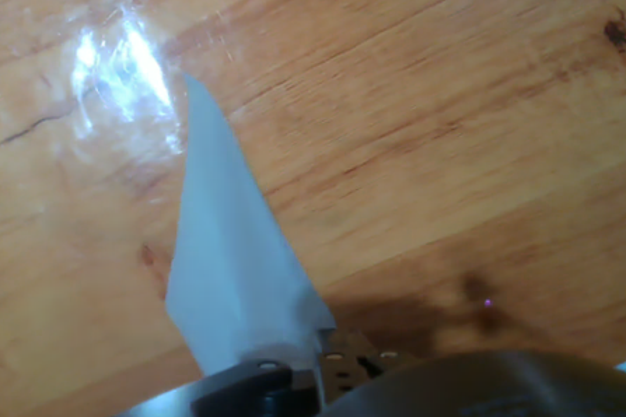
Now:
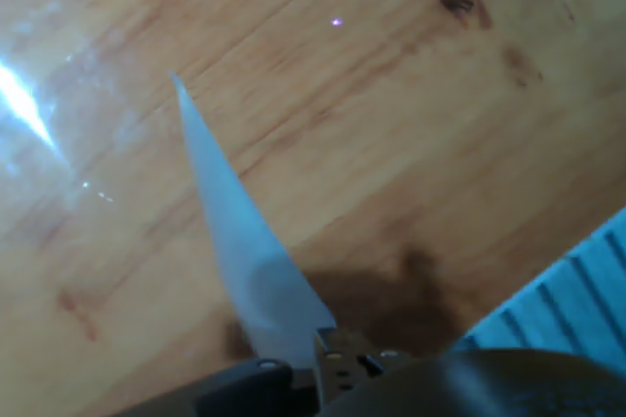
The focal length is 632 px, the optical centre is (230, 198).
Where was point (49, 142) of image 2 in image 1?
[166, 97]
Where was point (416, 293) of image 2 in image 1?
[510, 337]
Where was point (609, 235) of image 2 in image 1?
out of view
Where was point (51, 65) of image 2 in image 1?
[185, 21]
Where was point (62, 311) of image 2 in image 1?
[141, 264]
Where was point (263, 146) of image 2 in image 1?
[380, 145]
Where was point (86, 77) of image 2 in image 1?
[216, 39]
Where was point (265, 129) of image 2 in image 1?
[385, 128]
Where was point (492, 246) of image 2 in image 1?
[606, 307]
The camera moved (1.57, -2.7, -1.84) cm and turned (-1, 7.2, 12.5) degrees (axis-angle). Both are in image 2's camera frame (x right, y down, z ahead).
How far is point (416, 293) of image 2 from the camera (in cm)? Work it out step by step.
Match in image 1: (510, 337)
Lens distortion: small
With the camera's turn undone = (510, 337) rotated by (1, -7.2, -12.5) degrees = (440, 267)
Shift in y = 267 - 293 = -26 px
Pixels from centre = 267 - 198 = 69 px
Depth = (focal length · move down - pixels from centre · move ahead) / shift = (632 · (-2.7) - 69 · (-1.84)) / (-26) = (-1706.4 - (-126.96)) / (-26) = -1579.44 / (-26) = 60.7 cm
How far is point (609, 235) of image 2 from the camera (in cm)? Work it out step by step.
Match in image 1: out of view, so can't triangulate
Estimated depth ≈ 61.9 cm
